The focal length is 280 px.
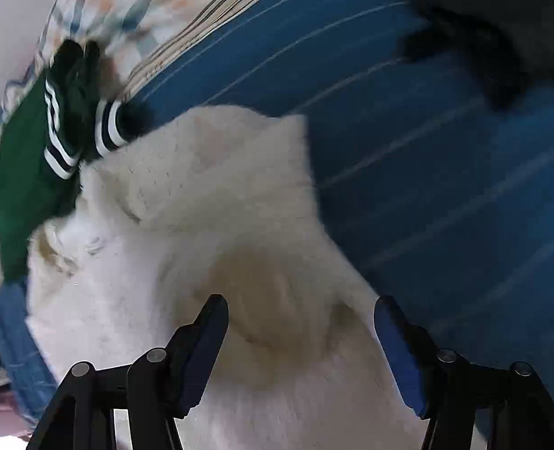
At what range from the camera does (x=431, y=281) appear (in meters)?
0.184

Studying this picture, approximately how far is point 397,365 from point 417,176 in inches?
6.03

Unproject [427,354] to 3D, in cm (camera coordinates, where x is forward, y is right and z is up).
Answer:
(7.3, 4.6, -4.1)

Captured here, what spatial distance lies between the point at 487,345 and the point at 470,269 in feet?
0.223

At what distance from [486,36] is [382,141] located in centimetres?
16.1

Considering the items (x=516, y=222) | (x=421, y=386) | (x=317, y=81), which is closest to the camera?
(x=421, y=386)

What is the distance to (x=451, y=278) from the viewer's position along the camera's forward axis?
7.08 inches

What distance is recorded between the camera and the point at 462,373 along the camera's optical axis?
6.2 centimetres

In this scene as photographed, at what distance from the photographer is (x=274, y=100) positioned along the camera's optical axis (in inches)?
9.24

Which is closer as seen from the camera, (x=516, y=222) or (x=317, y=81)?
(x=516, y=222)

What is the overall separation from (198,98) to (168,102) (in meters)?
0.041

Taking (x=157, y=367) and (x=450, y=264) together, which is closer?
(x=157, y=367)

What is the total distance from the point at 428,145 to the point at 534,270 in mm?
138

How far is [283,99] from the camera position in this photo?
0.232 meters

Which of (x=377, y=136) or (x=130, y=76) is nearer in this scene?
(x=377, y=136)

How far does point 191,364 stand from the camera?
3.10 inches

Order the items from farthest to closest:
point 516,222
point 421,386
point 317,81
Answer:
point 317,81 → point 516,222 → point 421,386

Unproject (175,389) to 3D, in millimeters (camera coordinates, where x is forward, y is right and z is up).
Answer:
(67, -30, -46)

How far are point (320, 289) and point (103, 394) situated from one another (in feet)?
0.402

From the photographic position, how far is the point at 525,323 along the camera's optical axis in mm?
155

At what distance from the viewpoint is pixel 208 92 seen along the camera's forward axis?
258 mm

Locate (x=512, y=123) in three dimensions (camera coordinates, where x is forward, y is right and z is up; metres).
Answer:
(0.168, 0.198, 0.088)

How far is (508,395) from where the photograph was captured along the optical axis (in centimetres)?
4.9
